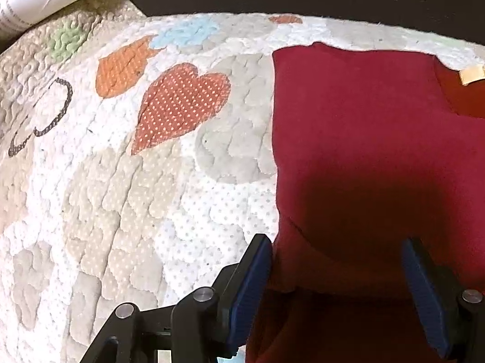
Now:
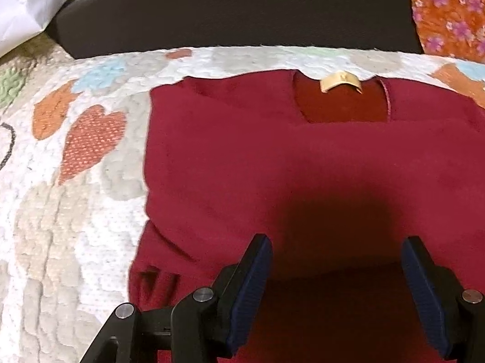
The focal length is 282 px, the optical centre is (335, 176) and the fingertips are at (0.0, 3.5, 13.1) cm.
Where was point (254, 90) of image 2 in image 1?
[393, 70]
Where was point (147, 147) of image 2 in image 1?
[274, 117]
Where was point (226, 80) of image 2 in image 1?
[359, 54]
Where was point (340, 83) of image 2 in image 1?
[483, 77]
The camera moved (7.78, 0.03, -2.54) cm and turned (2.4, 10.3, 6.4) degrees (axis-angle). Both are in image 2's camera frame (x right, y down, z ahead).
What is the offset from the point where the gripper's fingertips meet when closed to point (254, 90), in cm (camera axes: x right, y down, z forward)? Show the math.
Match in image 1: (393, 70)
Lens distortion: too large to triangulate
Estimated depth ≈ 25.2 cm
Right of the camera ≈ -7.8 cm
Down from the camera ≈ -8.2 cm
From the fingertips = (right, down, depth) - fingertips = (-7.8, -8.2, 25.2) - (0.0, 3.5, 13.1) = (-7.8, -11.7, 12.1) cm
Would closing now pinch that exact spot? no
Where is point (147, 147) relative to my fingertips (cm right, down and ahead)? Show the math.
Match in image 1: (274, 117)
Lens distortion: too large to triangulate
Estimated depth ≈ 18.3 cm
Right of the camera ≈ -14.6 cm
Down from the camera ≈ -2.3 cm
From the fingertips = (right, down, depth) - fingertips = (-14.6, -2.3, 18.3) - (0.0, 3.5, 13.1) = (-14.6, -5.8, 5.2) cm
Would closing now pinch that exact spot? no
